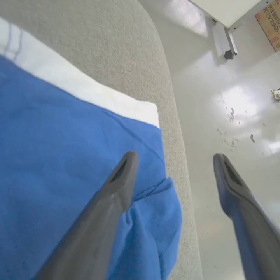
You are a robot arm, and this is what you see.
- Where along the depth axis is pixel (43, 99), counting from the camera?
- 16.1 centimetres
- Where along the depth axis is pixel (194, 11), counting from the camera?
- 115.7 centimetres
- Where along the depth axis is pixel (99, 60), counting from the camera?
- 20.9 centimetres
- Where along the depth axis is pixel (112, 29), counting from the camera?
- 23.7 centimetres
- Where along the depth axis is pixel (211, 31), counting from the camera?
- 120.8 centimetres
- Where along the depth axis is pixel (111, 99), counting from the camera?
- 20.3 centimetres
